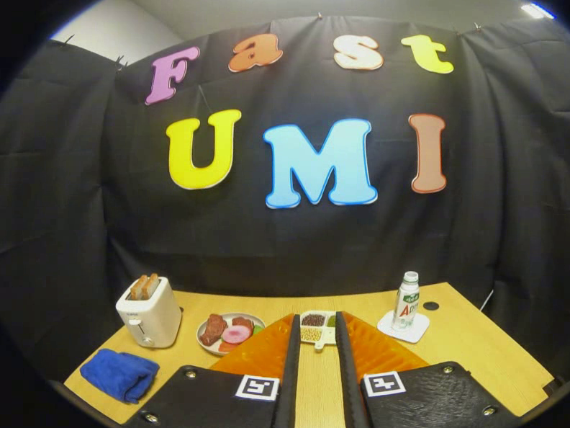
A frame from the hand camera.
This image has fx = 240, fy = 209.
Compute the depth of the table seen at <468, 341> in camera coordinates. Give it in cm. 34.4 cm
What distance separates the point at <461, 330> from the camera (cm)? 39.7 cm
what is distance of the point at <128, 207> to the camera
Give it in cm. 76.4 cm
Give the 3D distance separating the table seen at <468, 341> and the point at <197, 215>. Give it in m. 0.871 m
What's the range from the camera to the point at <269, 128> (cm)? 65.7 cm
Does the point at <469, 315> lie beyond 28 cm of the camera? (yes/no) Yes
